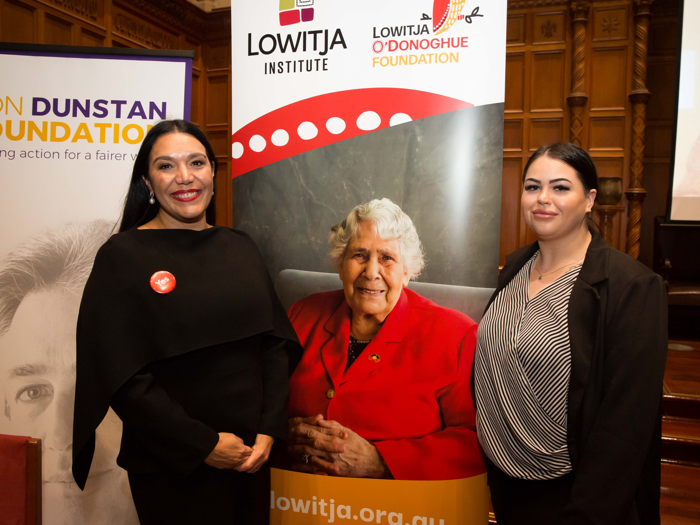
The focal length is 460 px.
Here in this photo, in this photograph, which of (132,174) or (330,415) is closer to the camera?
(132,174)

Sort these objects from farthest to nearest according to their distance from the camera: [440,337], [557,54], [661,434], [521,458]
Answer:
[557,54], [661,434], [440,337], [521,458]

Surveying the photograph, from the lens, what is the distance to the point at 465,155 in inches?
63.4

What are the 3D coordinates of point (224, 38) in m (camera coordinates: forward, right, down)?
(6.17, -1.67, -2.98)

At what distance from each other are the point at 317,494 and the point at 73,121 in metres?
1.66

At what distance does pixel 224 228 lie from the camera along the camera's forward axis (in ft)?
4.71

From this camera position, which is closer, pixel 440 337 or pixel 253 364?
pixel 253 364

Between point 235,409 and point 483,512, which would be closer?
point 235,409

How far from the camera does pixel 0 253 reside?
1.76 metres

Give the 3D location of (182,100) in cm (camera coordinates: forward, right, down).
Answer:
(178, -64, -62)

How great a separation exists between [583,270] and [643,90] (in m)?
4.86

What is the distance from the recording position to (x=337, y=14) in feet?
5.50

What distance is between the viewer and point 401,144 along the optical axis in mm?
1654

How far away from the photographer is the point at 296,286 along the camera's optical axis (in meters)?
1.79

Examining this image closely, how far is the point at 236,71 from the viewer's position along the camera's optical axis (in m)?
1.82

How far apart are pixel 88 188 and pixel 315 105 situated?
921mm

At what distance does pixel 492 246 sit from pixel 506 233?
4.22 m

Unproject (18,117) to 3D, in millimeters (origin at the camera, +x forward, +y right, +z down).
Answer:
(1727, -1222, -535)

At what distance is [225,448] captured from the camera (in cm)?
122

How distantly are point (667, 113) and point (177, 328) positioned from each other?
19.2ft

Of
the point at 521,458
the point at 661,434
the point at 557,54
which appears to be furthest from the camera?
the point at 557,54

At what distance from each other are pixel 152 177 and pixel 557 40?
18.0 ft

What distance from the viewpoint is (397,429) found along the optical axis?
5.35ft
